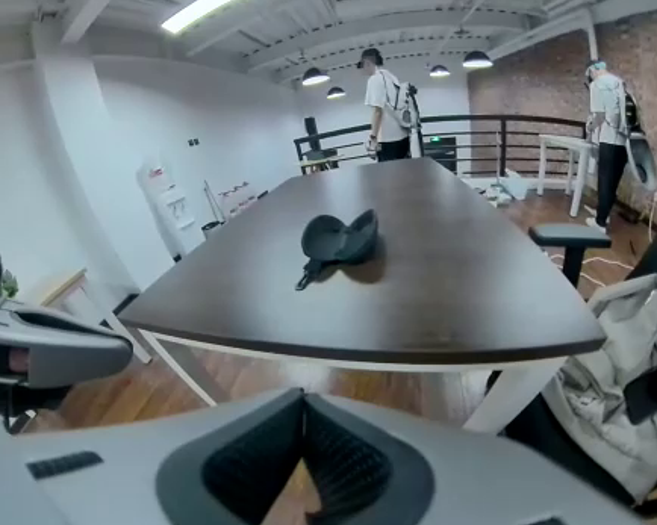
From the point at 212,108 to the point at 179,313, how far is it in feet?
12.86

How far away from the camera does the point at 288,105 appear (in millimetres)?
5287

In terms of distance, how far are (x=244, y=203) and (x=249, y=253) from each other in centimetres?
328.0

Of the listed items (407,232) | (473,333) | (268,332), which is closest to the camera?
(473,333)

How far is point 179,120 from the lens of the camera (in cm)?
238.4

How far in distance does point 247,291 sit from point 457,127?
24.104 feet

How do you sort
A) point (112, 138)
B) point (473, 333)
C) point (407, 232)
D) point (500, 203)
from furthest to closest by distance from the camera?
point (500, 203), point (112, 138), point (407, 232), point (473, 333)

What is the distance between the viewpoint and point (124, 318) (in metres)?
0.34

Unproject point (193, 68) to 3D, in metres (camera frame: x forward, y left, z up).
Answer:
(2.451, 1.899, 2.915)

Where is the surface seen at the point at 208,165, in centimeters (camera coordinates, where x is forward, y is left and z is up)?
(291.7, 171.3, 143.3)

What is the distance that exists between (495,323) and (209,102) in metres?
4.18

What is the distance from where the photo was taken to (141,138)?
190.6 cm

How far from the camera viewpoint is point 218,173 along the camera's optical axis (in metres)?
3.13

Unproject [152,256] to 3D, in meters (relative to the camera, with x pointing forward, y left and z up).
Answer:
(1.919, 1.770, 0.076)

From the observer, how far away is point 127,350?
124mm

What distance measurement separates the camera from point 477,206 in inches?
19.03

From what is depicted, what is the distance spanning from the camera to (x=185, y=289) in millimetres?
396

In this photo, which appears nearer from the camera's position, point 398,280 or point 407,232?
point 398,280

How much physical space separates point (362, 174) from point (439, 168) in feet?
1.05

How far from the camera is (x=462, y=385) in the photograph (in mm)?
814

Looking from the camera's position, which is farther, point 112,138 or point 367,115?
point 367,115

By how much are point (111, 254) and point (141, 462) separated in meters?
2.46

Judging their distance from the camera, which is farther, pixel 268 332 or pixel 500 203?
pixel 500 203
